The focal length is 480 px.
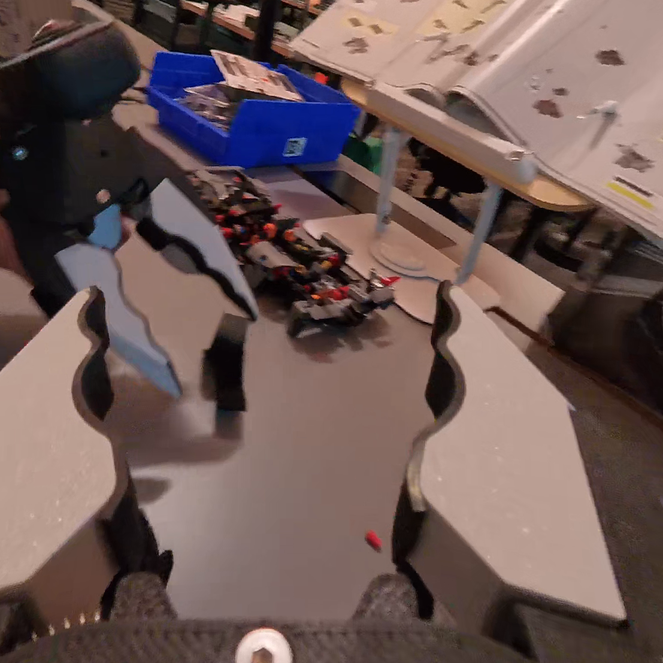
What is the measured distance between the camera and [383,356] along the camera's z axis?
0.457m

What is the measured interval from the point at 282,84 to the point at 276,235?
515 millimetres

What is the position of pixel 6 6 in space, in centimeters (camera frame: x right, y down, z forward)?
(-33.4, -33.3, 44.9)

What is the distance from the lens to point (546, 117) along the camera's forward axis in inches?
17.95

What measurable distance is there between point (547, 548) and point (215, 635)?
0.045 m

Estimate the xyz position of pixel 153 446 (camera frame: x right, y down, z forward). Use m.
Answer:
(-0.116, 0.073, 0.296)

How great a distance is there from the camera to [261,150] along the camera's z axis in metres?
0.714

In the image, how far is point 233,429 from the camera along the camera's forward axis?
0.329 meters

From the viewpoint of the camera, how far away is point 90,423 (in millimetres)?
79

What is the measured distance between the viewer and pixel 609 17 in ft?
1.545

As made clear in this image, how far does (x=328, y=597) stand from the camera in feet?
0.865

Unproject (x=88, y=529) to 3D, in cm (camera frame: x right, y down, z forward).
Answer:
(-3.4, 2.7, 6.2)

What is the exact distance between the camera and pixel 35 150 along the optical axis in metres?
0.221

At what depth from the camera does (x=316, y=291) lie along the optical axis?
465 millimetres
